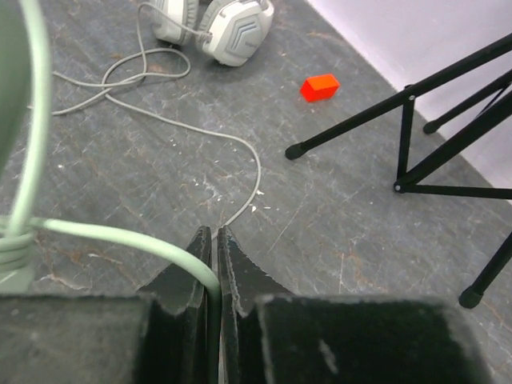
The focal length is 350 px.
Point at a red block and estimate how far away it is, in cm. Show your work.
Location: (320, 87)
Edges: (301, 91), (338, 83)
Span in pixels = sqrt((338 - 301)^2 + (91 - 83)^2) = 38 px
Physical span ≈ 5.8 cm
Depth = focal length * physical span / span in pixels = 350 * 5.8 / 38 = 53.4 cm
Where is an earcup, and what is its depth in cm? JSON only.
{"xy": [164, 30], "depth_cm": 45.0}
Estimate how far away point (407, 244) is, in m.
0.431
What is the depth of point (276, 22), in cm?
61.1
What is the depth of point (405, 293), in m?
0.395
